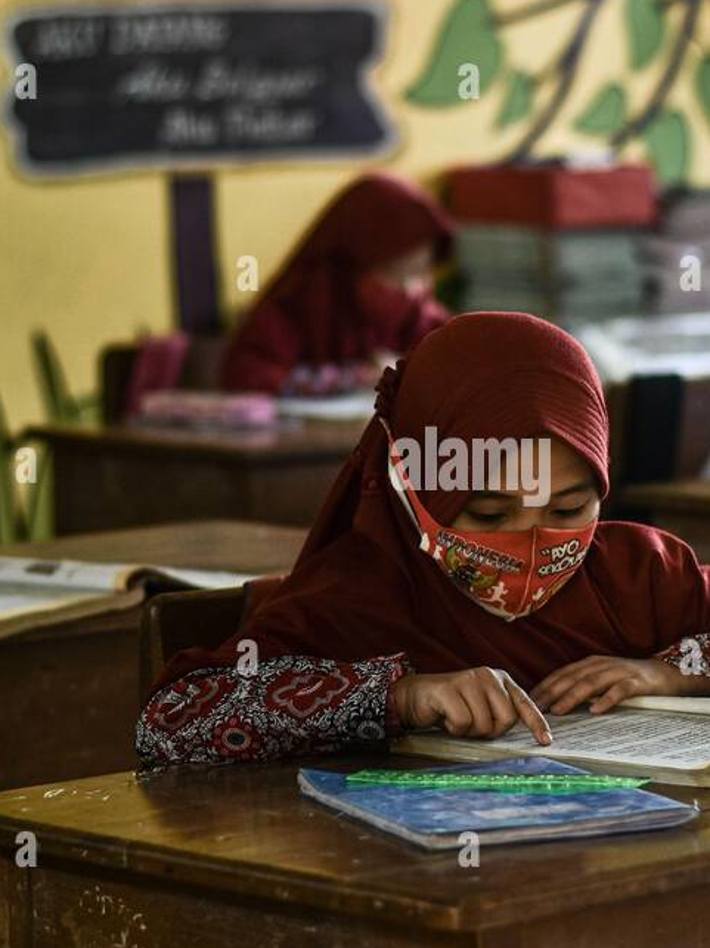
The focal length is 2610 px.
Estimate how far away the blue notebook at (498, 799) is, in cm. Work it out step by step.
Opposite edges: (298, 774), (697, 814)
True size ≈ 28.2 cm
Size in pixels = sqrt((697 - 298)^2 + (814 - 774)^2) = 401 px
Distance from the camera = focal length * true size / size in pixels = 2610 * 28.2 / 401 = 183.5 cm
